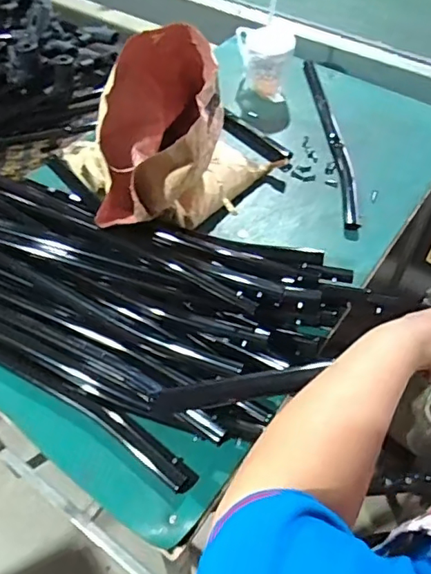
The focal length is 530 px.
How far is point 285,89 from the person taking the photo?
1.124 m

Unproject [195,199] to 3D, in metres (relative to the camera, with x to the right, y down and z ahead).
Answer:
(-0.033, -0.144, 0.863)

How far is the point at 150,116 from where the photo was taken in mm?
805

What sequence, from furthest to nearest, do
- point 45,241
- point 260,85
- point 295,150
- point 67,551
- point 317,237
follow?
1. point 67,551
2. point 260,85
3. point 295,150
4. point 317,237
5. point 45,241

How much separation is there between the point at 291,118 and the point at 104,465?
771 mm

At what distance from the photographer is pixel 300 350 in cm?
72.5

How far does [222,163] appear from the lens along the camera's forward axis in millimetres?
906

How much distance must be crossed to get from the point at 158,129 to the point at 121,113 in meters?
0.083

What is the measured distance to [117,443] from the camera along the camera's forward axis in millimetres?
670

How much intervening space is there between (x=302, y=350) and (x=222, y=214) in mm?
269

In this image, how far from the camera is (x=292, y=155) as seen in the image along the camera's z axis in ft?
3.297

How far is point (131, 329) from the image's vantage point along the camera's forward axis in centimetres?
71.1

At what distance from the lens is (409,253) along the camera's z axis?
1.822 meters

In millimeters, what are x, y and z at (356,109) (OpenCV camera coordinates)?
(299, -376, 1101)

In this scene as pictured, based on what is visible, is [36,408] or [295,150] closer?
[36,408]

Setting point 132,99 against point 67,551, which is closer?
point 132,99

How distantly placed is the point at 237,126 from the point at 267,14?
1.499 feet

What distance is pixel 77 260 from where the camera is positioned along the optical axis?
0.760m

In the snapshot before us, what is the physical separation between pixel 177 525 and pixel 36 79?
819 mm

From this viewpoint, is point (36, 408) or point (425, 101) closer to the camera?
point (36, 408)

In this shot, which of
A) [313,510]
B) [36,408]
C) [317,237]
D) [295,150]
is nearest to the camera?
[313,510]

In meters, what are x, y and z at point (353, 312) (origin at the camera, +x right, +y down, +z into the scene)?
(0.204, 0.037, 0.787)

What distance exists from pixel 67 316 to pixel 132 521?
0.904 ft
